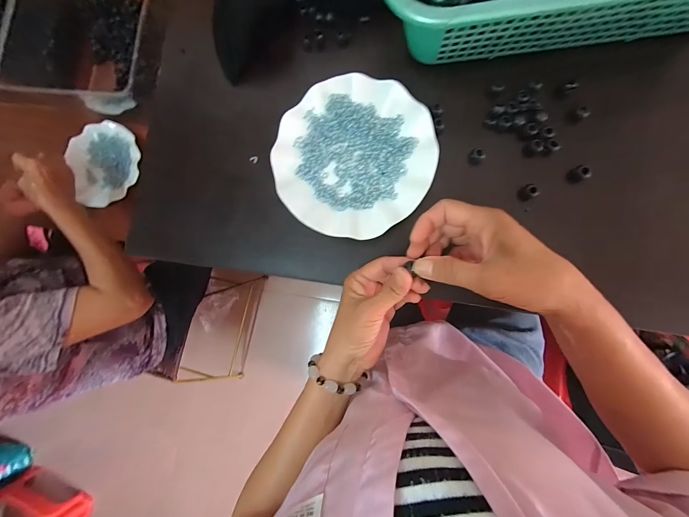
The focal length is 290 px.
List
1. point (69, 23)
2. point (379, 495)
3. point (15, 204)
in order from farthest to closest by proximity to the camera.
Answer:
point (69, 23) > point (15, 204) > point (379, 495)

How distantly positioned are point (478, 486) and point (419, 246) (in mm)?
174

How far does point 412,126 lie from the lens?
1.100 ft

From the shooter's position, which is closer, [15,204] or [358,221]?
[358,221]

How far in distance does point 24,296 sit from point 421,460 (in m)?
0.593

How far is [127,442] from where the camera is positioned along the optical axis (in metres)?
1.392

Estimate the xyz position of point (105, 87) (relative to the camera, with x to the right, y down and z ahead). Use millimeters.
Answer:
(-587, -421, 718)

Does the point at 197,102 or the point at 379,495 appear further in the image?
the point at 197,102

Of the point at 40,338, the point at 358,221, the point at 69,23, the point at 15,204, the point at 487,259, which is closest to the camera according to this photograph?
the point at 487,259

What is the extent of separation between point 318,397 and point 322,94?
1.113 ft

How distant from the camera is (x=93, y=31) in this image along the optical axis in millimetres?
638

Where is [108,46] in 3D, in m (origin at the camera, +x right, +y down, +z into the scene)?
(-0.525, -0.470, 0.650)

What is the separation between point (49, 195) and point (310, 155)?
1.592 feet

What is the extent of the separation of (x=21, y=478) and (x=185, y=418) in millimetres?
607

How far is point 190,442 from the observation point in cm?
158.7

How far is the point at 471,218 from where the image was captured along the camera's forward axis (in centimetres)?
24.0

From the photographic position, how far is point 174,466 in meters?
1.533

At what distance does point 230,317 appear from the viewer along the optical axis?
112.3 cm

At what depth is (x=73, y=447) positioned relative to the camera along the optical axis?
4.080ft

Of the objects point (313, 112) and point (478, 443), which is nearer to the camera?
point (478, 443)

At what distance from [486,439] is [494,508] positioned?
41 mm

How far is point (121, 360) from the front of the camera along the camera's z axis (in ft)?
2.083

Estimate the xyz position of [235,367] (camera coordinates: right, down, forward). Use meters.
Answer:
(-0.395, 0.397, 1.062)
